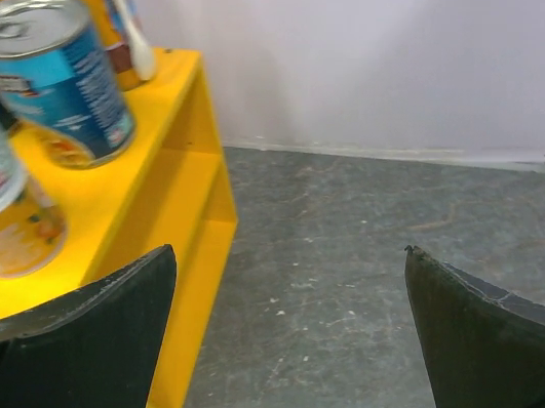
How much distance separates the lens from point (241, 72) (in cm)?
70.9

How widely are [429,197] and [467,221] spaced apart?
0.268 feet

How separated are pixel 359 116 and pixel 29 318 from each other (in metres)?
0.73

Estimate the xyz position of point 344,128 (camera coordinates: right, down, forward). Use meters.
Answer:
(0.141, -0.147, 0.782)

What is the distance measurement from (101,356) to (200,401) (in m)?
0.53

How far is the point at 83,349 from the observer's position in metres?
0.09

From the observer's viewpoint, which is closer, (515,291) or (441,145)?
(515,291)

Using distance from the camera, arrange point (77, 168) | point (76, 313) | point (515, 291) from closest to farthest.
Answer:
point (76, 313)
point (77, 168)
point (515, 291)

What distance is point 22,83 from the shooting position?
0.936 feet

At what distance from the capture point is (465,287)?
9.9 centimetres

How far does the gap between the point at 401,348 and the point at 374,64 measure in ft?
1.50

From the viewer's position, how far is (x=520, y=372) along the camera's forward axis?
71 mm

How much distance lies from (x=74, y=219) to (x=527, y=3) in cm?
64.4

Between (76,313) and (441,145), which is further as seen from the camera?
(441,145)

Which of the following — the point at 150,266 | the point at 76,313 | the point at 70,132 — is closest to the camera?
the point at 76,313

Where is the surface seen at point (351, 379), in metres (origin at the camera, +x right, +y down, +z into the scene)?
(0.113, 0.252, 0.561)

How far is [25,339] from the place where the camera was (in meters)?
0.07

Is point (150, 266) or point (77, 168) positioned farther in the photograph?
point (77, 168)

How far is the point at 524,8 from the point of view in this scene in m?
0.56

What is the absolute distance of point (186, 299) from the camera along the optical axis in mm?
638

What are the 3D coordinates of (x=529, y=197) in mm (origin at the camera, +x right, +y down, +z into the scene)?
(490, -13, 736)

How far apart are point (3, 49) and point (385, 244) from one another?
586 millimetres

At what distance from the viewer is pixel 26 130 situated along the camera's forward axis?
0.39 m
